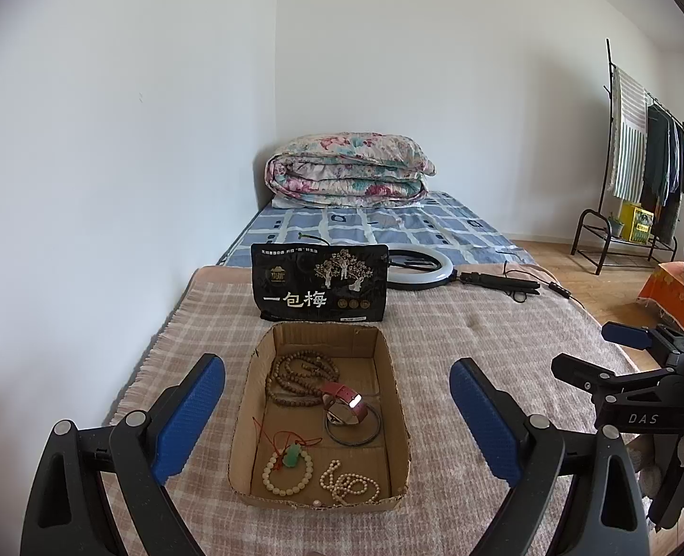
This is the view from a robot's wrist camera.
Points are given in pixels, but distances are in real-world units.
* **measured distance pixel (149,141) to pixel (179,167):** 5 in
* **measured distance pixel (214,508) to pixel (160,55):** 29 in
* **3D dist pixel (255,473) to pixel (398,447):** 6 in
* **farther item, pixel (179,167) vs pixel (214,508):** Pixel (179,167)
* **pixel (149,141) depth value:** 16 in
